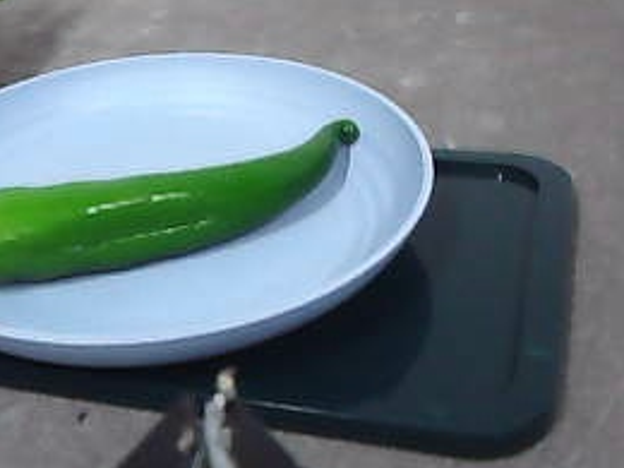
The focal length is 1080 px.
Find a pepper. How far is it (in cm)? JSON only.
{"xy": [78, 226], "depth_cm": 35.5}
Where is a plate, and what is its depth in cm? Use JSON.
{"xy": [164, 111], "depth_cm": 46.3}
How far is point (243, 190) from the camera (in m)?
0.371
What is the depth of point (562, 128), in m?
0.447
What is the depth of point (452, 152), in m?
0.426
